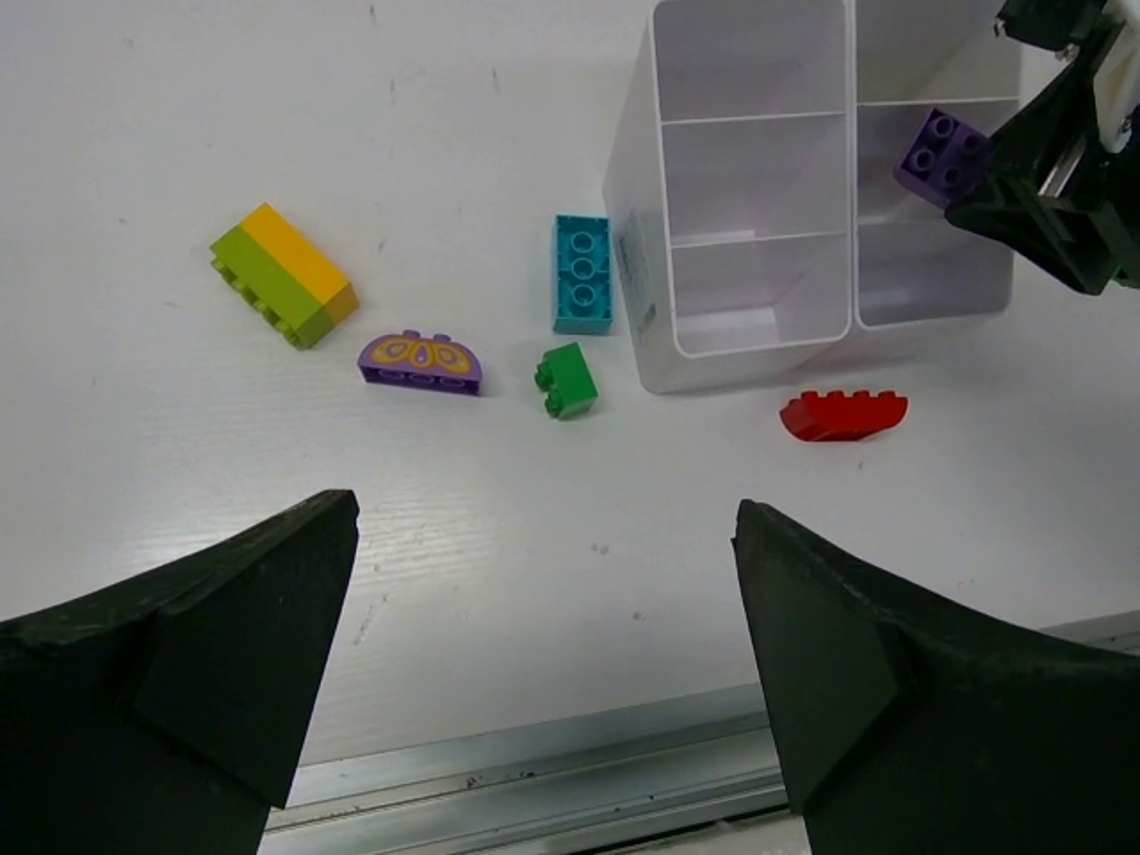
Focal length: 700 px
How much distance separates the camera from the small green brick seen at x=563, y=378 (cm)?
=> 36.6 cm
Of the purple brick seen at x=944, y=164 and the red lego, which is a longer way from the camera?
=> The red lego
How wide must the gripper open to fit around the lime-green brick seen at x=252, y=271 (cm)?
=> 2.4 cm
